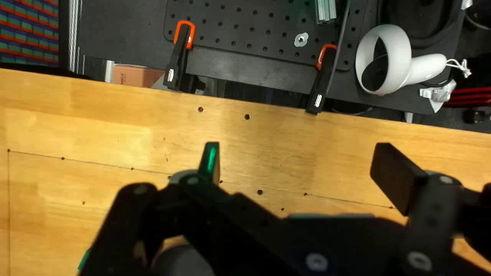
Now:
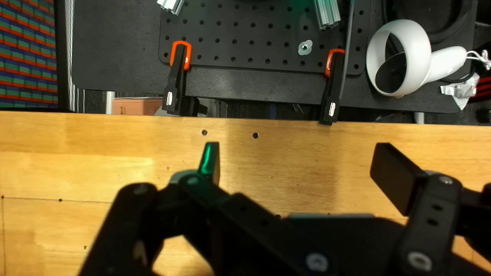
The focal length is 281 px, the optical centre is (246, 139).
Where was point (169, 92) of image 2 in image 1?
[171, 70]
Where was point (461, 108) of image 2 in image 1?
[435, 111]
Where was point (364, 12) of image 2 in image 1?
[360, 12]
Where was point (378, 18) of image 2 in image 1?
[372, 19]
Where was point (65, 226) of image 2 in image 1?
[66, 182]
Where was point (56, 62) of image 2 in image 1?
[58, 21]
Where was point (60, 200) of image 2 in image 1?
[62, 158]
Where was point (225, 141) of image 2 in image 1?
[219, 119]
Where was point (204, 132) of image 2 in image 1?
[200, 108]
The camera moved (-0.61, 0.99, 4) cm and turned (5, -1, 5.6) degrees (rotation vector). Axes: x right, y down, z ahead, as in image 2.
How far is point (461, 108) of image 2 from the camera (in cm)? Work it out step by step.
Same point in image 1: (435, 111)
Lens distortion: small
With the camera's turn undone = (435, 111) rotated by (-5, 1, -5.6) degrees = (438, 117)
Shift in x = 438 - 461 = -23 px
Pixels from centre = 438 - 246 = 192 px
Depth = (focal length * move right - pixels from centre * move ahead) / shift = (281 * (-0.61) - 192 * 4) / (-23) = (-171.41 - 768) / (-23) = -939.41 / (-23) = 40.8 cm
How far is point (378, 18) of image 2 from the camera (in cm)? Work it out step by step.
Same point in image 1: (372, 19)
Lens distortion: small
With the camera's turn undone = (372, 19) rotated by (-5, 1, -5.6) degrees = (363, 35)
Shift in y = 35 - 18 = 17 px
Pixels from centre = 35 - 139 = -104 px
Depth = (focal length * move down - pixels from centre * move ahead) / shift = (281 * 0.99 - (-104) * 4) / 17 = (278.19 - (-416)) / 17 = 694.19 / 17 = 40.8 cm
